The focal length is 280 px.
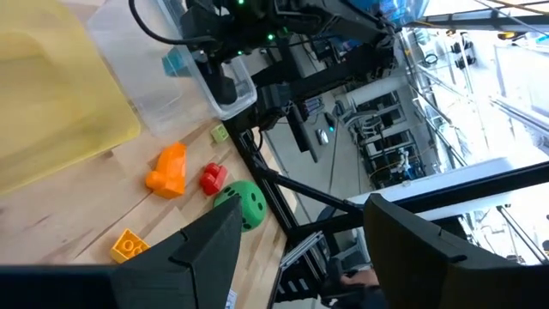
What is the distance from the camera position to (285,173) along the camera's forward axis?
2.942 meters

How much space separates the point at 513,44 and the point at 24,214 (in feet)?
17.046

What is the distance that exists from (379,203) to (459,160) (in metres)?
5.700

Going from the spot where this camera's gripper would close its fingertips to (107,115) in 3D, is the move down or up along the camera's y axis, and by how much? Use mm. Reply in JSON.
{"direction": "up", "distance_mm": 75}

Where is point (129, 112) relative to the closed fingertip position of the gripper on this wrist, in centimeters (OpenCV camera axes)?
(-20.5, -7.8, 25.8)

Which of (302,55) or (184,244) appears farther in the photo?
(302,55)

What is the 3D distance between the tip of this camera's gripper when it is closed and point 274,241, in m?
0.658

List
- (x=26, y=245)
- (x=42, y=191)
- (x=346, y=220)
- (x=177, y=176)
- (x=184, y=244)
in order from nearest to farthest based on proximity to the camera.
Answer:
1. (x=184, y=244)
2. (x=26, y=245)
3. (x=42, y=191)
4. (x=177, y=176)
5. (x=346, y=220)

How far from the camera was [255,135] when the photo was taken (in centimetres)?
79.3

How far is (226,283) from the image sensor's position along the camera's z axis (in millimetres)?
85

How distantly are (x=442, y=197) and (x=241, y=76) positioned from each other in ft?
1.736

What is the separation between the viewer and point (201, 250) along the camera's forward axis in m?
0.066

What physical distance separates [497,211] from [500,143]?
107.2 cm

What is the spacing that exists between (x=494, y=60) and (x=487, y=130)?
1097 millimetres

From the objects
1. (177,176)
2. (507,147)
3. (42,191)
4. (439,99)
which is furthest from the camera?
(439,99)

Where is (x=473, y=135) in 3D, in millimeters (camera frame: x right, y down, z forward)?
(3359, -374, 4713)

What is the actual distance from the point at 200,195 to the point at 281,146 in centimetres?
258.2

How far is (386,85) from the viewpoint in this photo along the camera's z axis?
5.015m

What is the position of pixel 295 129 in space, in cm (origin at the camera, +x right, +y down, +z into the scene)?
(7.6, -11.3, 112.6)

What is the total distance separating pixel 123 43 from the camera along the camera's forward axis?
42.6 cm

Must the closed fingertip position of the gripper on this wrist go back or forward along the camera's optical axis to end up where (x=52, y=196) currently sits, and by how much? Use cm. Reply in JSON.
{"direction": "forward", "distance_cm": 20.6}

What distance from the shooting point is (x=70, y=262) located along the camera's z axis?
310mm

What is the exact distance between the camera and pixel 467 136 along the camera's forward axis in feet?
15.577

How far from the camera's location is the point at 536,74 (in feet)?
11.510

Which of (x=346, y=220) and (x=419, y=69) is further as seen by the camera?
(x=419, y=69)

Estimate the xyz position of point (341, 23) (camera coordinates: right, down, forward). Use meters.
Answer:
(0.104, -0.214, 0.443)
